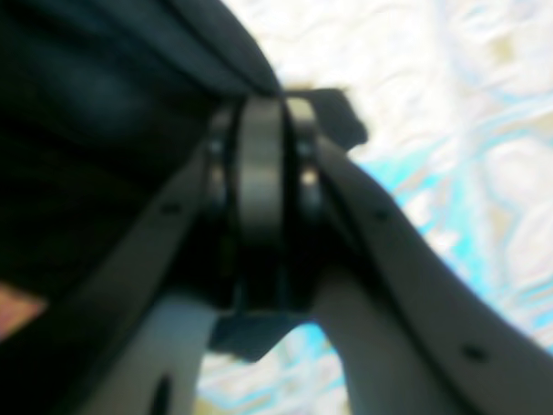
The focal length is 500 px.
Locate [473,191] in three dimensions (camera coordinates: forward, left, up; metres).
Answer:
(0.220, -0.086, 0.007)

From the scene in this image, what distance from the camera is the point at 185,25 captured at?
0.172 meters

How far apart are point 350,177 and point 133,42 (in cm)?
11.3

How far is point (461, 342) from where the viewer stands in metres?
0.060

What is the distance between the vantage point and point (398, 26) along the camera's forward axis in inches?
8.13

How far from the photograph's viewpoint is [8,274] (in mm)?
169

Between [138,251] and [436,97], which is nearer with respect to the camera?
[138,251]

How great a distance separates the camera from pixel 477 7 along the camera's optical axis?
0.213 m

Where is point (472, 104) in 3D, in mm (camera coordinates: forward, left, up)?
(216, -86, 45)

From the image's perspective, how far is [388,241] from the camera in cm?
7.8

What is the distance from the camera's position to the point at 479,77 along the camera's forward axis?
216 millimetres

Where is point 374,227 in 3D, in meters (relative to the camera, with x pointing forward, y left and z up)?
(0.081, -0.016, -0.003)

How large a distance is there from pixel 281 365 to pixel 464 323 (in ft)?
0.514

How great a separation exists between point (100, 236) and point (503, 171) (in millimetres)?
171

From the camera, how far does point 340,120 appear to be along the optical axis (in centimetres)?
20.5

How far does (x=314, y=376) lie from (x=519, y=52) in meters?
0.167

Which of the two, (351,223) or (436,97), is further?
(436,97)

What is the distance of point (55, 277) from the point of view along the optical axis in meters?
0.171

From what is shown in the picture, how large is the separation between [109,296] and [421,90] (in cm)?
17.9

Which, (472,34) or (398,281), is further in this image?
(472,34)

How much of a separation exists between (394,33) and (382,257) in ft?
0.521

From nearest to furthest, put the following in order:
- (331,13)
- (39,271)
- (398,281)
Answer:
(398,281)
(39,271)
(331,13)

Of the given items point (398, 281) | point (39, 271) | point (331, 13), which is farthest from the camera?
point (331, 13)
